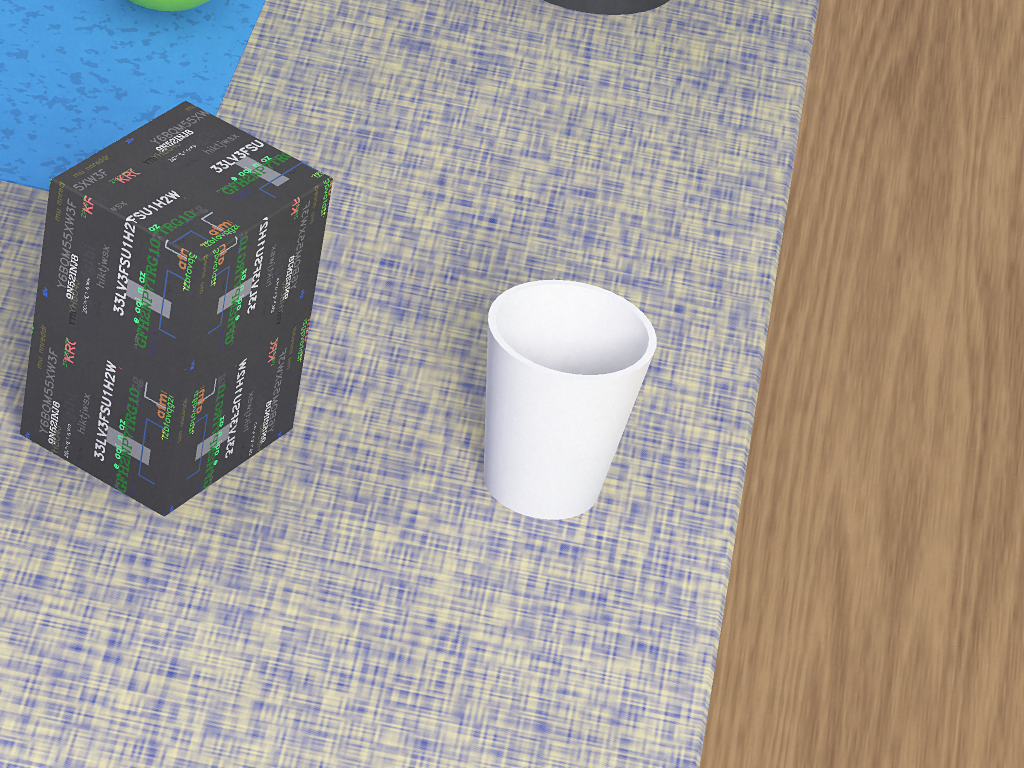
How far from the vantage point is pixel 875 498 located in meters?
3.327

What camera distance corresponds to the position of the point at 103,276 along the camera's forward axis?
1765mm

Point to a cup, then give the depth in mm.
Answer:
(559,393), 1793 mm

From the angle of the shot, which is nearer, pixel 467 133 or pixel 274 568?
pixel 274 568

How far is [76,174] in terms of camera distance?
1.764 meters

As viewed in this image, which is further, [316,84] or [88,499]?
[316,84]

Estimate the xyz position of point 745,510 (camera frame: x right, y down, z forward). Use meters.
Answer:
(0.163, 0.088, 3.291)

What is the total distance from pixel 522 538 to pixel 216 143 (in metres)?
0.193

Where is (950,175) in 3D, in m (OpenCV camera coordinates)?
(0.343, -0.163, 3.693)

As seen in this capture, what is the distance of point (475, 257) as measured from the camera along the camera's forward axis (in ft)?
6.492

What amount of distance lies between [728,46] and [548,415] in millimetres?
397

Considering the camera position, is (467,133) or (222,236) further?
(467,133)

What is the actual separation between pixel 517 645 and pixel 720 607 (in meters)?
0.088

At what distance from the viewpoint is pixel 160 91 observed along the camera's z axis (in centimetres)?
204.3

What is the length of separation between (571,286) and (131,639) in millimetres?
233

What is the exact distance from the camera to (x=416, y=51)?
2.105 meters

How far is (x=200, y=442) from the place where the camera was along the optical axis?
179.7cm

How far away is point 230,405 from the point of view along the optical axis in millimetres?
1804
